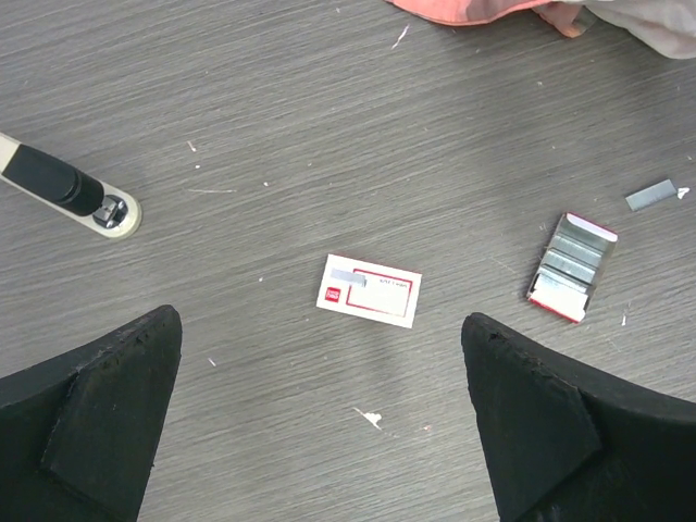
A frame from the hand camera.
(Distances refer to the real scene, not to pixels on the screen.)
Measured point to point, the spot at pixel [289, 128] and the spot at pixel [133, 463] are 29.6 cm apart.
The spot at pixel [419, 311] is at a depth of 34.1 cm.
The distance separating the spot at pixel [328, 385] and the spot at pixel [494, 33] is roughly 30.0 cm.
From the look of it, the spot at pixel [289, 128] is 36.4 cm from the camera.
